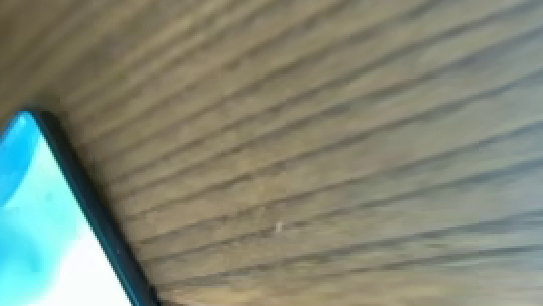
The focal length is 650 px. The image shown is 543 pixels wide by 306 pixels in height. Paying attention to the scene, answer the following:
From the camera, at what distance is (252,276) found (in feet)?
0.530

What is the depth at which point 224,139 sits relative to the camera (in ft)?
0.561

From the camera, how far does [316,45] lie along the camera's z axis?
0.513 feet

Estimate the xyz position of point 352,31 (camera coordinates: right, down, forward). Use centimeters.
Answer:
(1.8, -2.7, 15.1)

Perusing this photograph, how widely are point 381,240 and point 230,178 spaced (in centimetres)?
4.5

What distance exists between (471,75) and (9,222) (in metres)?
0.151

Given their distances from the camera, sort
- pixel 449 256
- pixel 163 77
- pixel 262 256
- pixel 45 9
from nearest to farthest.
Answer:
pixel 449 256
pixel 262 256
pixel 163 77
pixel 45 9

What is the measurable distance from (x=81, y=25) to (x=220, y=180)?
0.082 m

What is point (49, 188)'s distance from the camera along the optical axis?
0.198 meters

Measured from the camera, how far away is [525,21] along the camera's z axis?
12.9 cm

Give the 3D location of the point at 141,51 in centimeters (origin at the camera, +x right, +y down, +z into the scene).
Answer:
(-3.9, -3.0, 19.4)

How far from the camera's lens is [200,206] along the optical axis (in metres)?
0.174

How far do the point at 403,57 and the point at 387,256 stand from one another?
43 mm

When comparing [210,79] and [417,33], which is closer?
[417,33]

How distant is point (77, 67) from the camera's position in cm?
21.2

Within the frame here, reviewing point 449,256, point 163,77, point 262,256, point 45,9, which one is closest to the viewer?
point 449,256

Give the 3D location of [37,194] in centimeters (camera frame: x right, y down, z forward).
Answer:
(-7.4, 1.3, 20.1)

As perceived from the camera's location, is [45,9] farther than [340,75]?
Yes

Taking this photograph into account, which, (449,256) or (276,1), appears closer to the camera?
(449,256)

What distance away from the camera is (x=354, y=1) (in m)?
0.152

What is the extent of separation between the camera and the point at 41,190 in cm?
20.0
